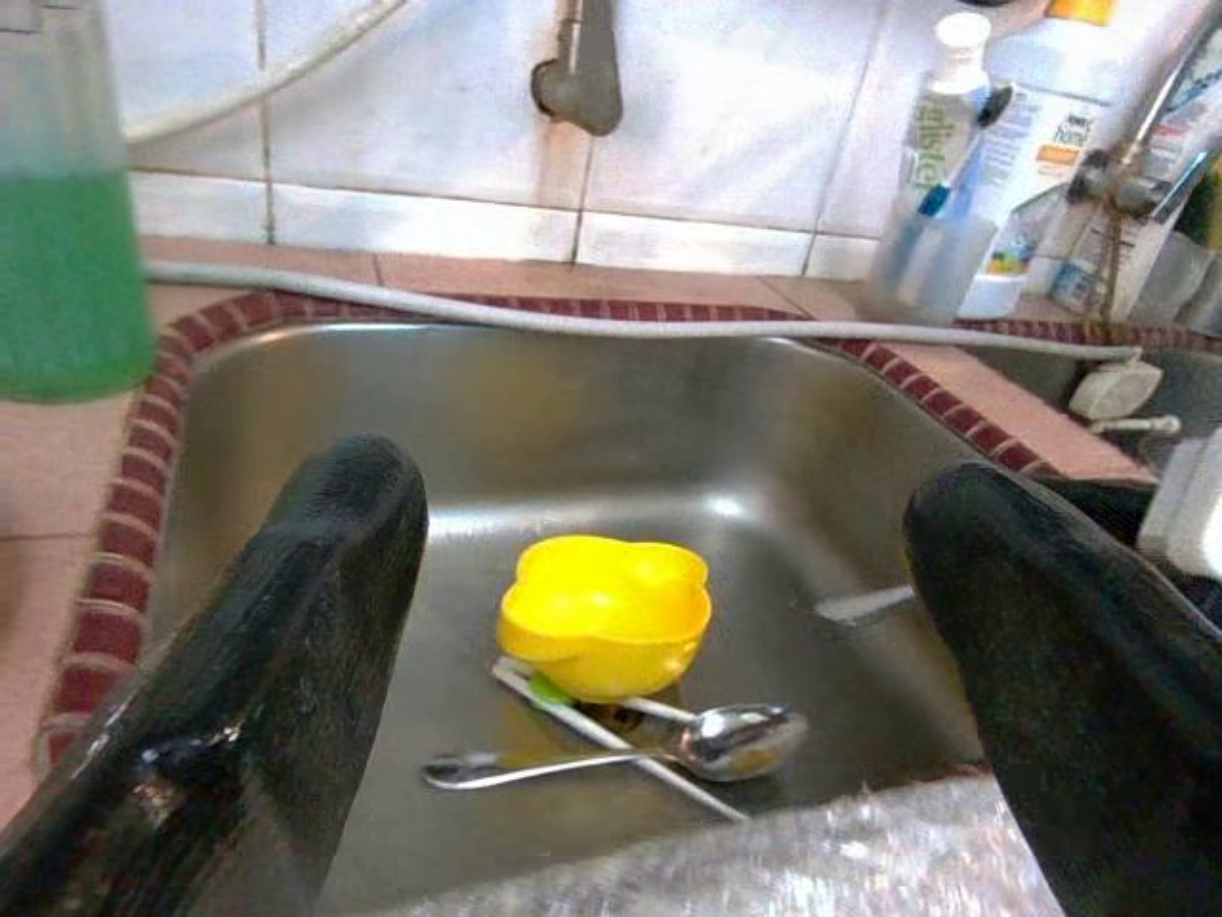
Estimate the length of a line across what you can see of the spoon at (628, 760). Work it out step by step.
Real size ≈ 16.6 cm
Edge pixels: (461, 788), (806, 731)
Size in pixels = √((806 − 461)² + (788 − 731)²) = 350 px
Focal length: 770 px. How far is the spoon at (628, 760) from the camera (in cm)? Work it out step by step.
Depth = focal length × real size / size in pixels = 770 × 16.6 / 350 = 36.5 cm
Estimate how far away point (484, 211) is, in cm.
47.2
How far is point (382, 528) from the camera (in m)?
0.084
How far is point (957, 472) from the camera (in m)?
0.099
